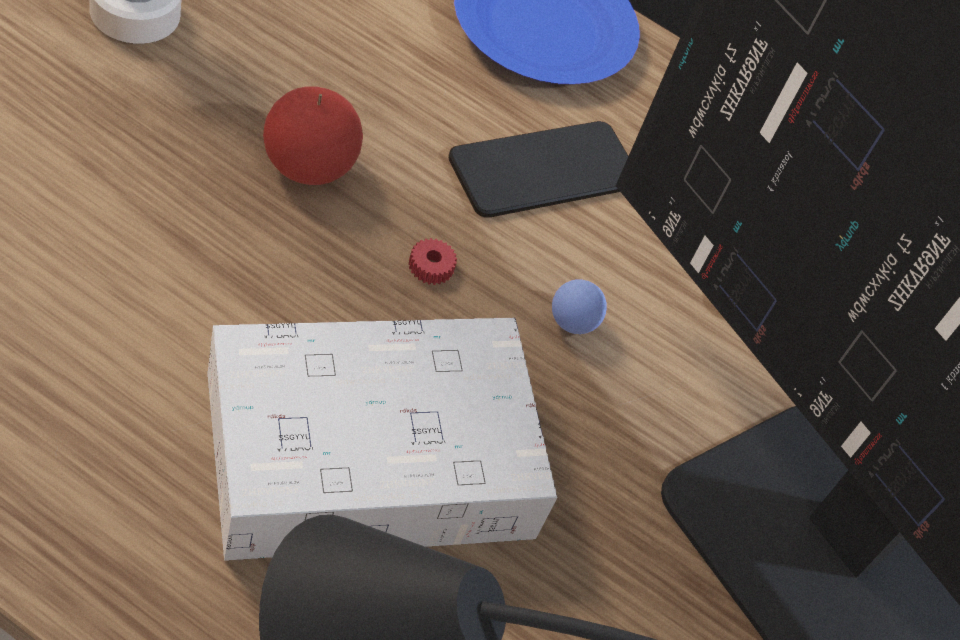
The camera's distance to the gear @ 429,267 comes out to 114.6 cm.
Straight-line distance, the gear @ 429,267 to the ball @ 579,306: 12.2 cm.
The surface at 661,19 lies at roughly 183.0 cm from the camera.
